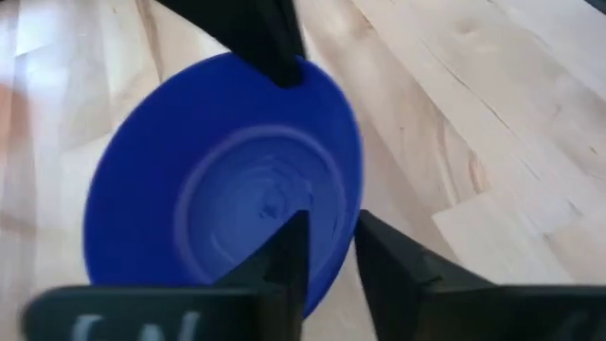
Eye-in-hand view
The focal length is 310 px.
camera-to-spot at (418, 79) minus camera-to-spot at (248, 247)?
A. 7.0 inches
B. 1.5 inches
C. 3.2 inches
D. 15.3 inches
C
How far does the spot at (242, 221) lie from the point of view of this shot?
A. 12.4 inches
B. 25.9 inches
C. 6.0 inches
C
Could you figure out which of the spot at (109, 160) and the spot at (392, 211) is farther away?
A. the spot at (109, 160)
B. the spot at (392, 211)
B
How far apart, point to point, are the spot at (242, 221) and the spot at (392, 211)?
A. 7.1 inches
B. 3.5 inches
B
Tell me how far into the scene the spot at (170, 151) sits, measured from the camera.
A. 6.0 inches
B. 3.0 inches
A
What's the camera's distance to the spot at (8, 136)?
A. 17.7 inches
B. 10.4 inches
B
